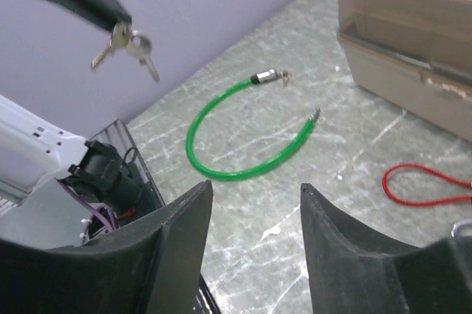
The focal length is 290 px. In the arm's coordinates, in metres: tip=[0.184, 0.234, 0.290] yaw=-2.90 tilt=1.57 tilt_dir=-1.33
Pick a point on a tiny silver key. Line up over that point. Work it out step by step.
Tiny silver key: at (121, 33)
Where the gripper would land: (338, 307)
Error right in the picture: about -0.051 m
Error up in the picture: about 0.066 m
Picture right, in the arm's axes = (cos(yaw), sin(yaw)) = (cos(-2.90), sin(-2.90)) = (-0.971, -0.239)
Picture up, in the arm's axes = (-sin(yaw), cos(yaw)) = (0.239, -0.971)
Move = error right * picture right + error up * picture up = -0.051 * (-0.971, -0.239) + 0.066 * (0.239, -0.971) = (0.065, -0.052) m
Target = tip + move = (0.184, 0.234) + (0.065, -0.052) = (0.249, 0.182) m
Distance to move = sqrt(0.065^2 + (-0.052)^2) = 0.083 m
Lined up before the move (within 0.02 m)? 0.083 >= 0.02, so no
